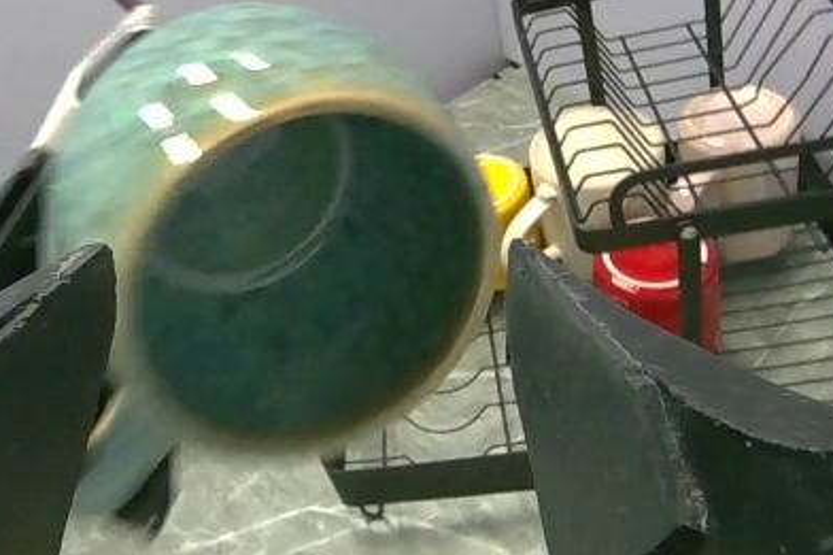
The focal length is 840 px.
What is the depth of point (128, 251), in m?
0.172
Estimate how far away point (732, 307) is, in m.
0.658
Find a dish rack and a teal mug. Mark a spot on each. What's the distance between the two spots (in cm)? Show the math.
Dish rack: pixel (661, 28), depth: about 71.9 cm
Teal mug: pixel (287, 207), depth: about 23.1 cm
Gap in the image plane: about 32.2 cm
Depth gap = 71.9 - 23.1 = 48.8 cm
Straight-line distance = sqrt(gap in the image plane^2 + depth gap^2) = sqrt(32.2^2 + 48.8^2) = 58.5 cm
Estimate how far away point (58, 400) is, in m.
0.119
